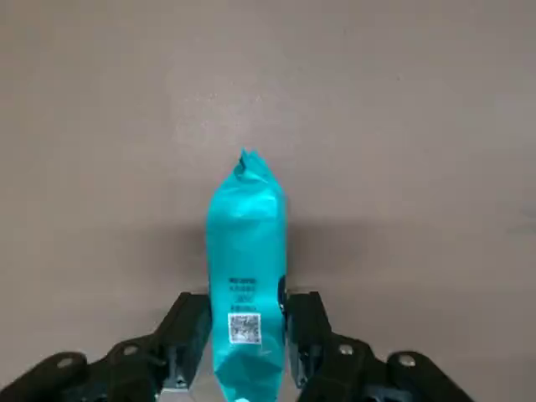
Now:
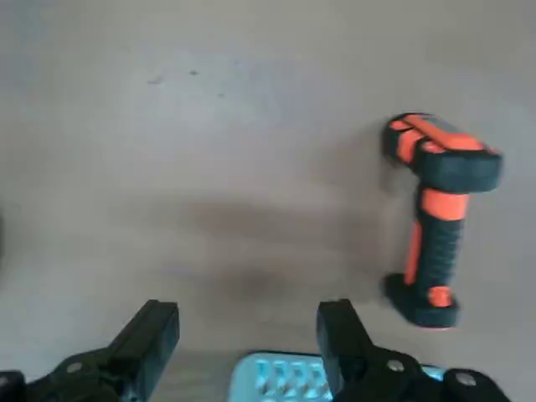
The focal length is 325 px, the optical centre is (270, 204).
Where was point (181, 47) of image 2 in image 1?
out of view
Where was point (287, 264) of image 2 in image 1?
out of view
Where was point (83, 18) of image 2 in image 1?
out of view
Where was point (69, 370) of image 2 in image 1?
on the gripper
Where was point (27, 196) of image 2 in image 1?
[311, 150]
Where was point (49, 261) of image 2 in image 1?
[356, 249]
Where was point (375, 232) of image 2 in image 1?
out of view
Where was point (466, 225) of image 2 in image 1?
out of view
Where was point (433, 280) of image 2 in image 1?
out of view
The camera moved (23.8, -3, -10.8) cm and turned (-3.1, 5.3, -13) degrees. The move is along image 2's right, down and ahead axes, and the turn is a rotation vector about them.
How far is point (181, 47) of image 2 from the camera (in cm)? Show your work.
Same point in image 1: out of view, so can't triangulate
Estimated depth: about 29.2 cm
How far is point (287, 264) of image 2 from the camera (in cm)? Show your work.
Same point in image 1: out of view, so can't triangulate
Estimated depth: about 33.5 cm
